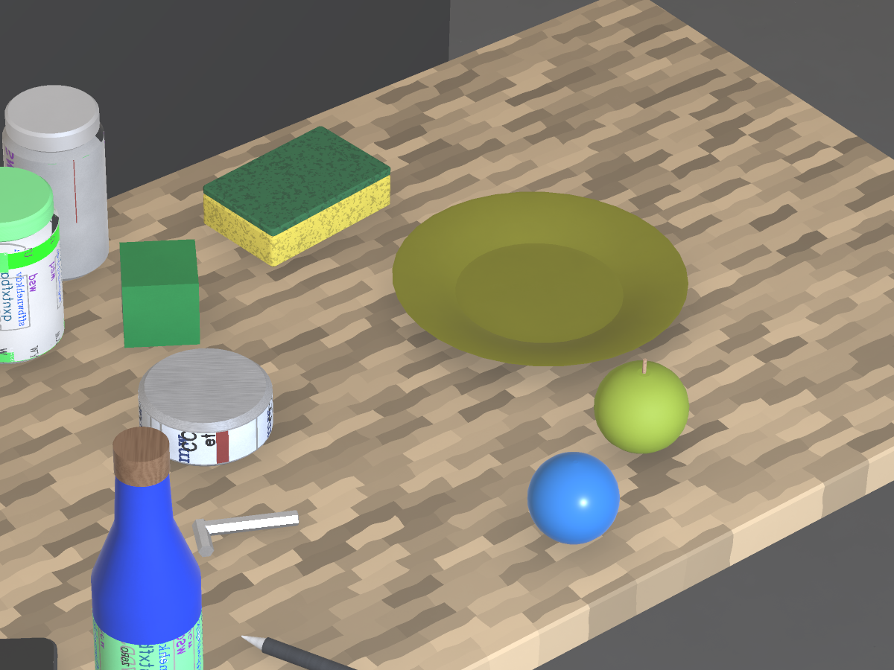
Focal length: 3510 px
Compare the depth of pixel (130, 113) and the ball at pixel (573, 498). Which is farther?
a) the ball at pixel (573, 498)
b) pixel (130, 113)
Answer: b) pixel (130, 113)
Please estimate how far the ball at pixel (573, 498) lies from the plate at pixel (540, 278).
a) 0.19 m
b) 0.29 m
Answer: b) 0.29 m
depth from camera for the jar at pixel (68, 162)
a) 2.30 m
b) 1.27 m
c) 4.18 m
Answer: a) 2.30 m
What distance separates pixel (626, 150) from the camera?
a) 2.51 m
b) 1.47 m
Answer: a) 2.51 m
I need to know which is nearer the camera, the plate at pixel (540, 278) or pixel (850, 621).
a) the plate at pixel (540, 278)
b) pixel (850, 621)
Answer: a) the plate at pixel (540, 278)
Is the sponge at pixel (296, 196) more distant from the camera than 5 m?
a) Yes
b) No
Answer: b) No
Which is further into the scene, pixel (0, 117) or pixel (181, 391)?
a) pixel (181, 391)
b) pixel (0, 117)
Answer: b) pixel (0, 117)
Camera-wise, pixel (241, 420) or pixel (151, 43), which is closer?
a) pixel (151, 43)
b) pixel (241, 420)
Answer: b) pixel (241, 420)
